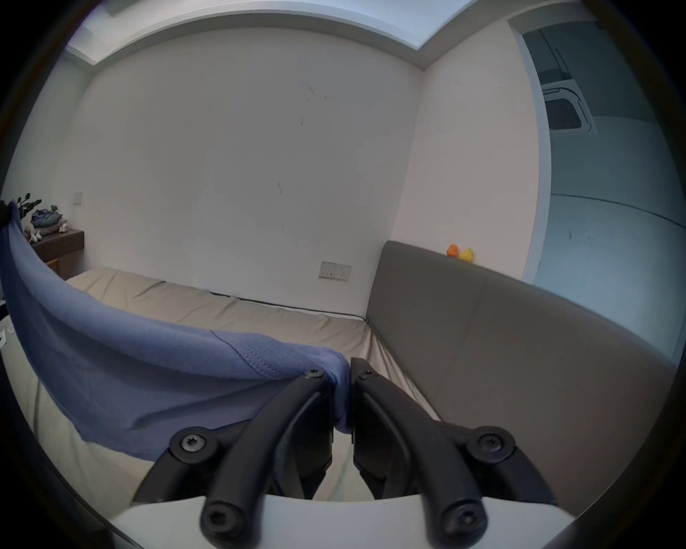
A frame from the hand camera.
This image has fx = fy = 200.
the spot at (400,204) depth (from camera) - 114.2 cm
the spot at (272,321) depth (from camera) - 94.8 cm
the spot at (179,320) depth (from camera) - 68.7 cm
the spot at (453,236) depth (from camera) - 69.5 cm
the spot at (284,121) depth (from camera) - 87.0 cm
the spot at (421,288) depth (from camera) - 74.8 cm
